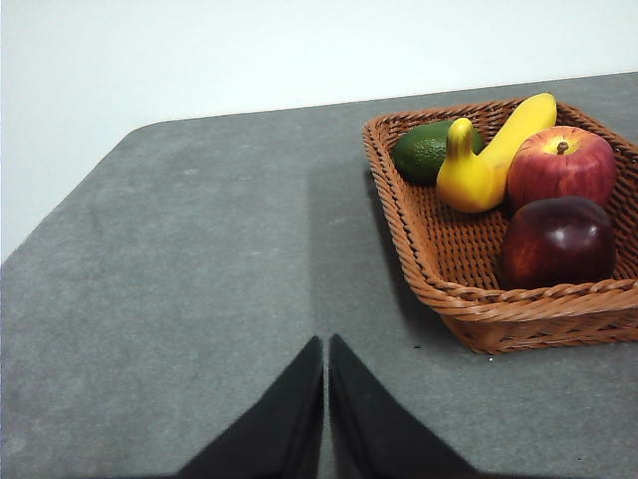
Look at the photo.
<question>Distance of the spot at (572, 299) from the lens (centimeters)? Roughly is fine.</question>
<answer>approximately 21 cm</answer>
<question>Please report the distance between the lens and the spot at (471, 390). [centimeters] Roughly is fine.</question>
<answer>approximately 25 cm</answer>
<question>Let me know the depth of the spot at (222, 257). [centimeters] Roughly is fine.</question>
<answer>approximately 38 cm</answer>
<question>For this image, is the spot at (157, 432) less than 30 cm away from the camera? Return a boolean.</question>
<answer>true</answer>
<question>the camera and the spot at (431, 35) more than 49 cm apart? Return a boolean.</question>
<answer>true</answer>
